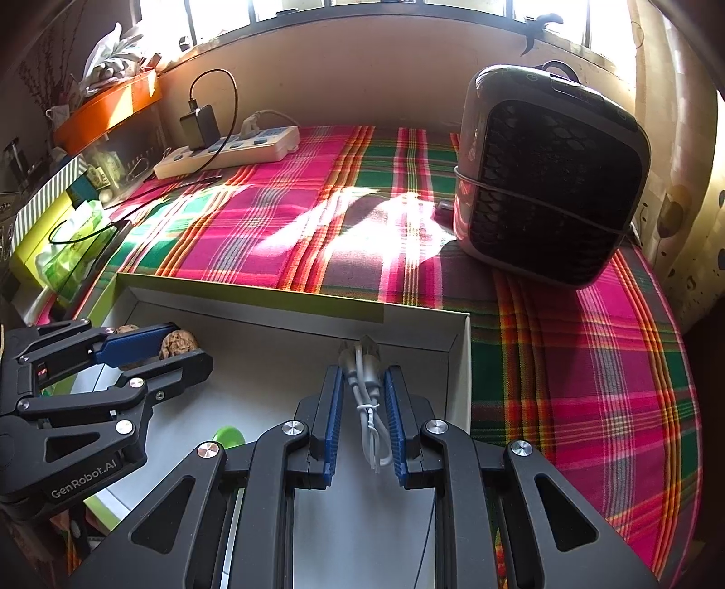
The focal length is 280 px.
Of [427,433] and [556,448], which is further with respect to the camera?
[556,448]

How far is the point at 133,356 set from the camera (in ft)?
0.39

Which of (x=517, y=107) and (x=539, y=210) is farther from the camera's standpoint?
(x=539, y=210)

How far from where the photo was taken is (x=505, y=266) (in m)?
0.16

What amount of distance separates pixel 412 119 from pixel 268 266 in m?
0.35

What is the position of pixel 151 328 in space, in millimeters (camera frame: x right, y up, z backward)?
(-122, -14, -130)

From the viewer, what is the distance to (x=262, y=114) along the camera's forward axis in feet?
1.08

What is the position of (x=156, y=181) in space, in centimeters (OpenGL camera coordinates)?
(-35.0, 21.1, -35.0)

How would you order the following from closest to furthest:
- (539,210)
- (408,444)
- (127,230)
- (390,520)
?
1. (408,444)
2. (390,520)
3. (539,210)
4. (127,230)

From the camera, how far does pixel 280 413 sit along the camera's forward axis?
12.7 centimetres

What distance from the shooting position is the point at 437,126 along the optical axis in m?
0.37

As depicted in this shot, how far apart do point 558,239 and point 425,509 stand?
0.16 m

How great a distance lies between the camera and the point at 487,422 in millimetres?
118

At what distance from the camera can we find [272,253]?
0.651 feet

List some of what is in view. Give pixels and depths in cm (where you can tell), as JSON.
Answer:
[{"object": "bundled white cable", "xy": [364, 385]}, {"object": "grey heater", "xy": [548, 177], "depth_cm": 10.9}]

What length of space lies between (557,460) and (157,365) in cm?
20.3

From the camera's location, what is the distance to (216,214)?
241mm

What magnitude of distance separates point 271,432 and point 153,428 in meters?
0.11
